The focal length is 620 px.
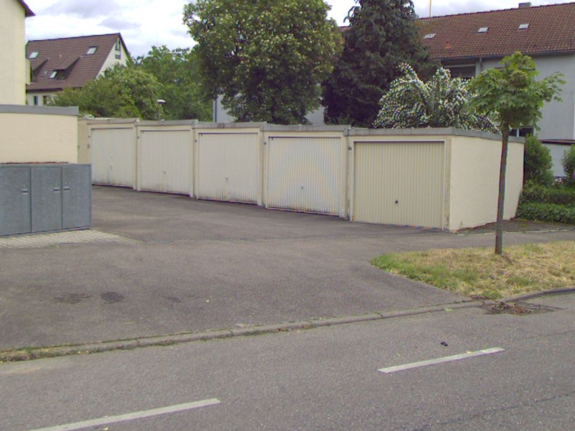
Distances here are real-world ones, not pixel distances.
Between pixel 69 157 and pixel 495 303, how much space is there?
8944mm

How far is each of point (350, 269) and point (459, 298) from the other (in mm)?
1850

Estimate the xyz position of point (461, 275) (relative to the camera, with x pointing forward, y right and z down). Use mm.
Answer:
(9364, 2574, 852)

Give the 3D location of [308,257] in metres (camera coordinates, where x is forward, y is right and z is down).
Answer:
(10.35, 0.34, 0.65)

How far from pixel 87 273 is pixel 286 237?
4.88 m

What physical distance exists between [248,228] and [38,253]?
16.7 feet

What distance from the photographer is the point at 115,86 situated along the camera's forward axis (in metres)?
46.6

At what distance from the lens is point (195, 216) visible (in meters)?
15.0

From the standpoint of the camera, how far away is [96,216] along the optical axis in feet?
47.8

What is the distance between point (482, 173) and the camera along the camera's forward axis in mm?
17409

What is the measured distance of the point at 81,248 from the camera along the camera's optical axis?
32.7ft

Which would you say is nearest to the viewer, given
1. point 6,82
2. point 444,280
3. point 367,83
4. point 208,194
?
point 444,280

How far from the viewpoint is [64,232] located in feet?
37.4

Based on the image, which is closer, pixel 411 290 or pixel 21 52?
pixel 411 290

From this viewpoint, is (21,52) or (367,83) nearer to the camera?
(367,83)

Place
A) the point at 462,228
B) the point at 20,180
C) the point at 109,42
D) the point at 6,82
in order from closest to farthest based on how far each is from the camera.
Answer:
the point at 20,180
the point at 462,228
the point at 6,82
the point at 109,42

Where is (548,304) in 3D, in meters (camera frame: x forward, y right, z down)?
(8.30, 3.41, 1.11)

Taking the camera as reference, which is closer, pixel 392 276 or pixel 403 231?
pixel 392 276

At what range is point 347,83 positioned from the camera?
26872mm

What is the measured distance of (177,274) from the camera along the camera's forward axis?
871 cm

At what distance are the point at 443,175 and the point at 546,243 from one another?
3590mm

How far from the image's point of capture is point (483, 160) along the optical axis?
57.0 feet

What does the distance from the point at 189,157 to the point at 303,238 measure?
938cm
